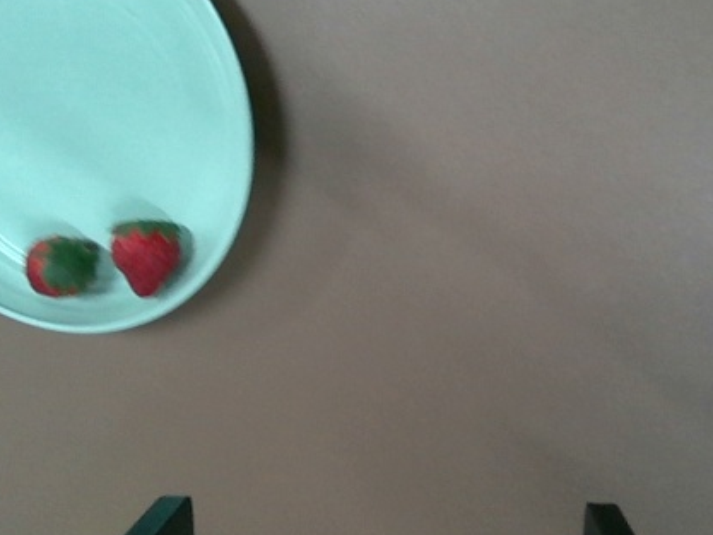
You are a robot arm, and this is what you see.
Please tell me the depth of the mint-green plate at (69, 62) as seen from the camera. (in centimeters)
32.8 cm
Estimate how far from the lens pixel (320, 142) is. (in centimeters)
31.1 cm
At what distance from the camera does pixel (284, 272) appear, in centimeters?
33.2 cm
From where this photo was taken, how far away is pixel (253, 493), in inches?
14.6 in
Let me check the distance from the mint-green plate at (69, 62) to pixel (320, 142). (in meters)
0.124 m
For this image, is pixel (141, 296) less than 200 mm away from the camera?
Nope
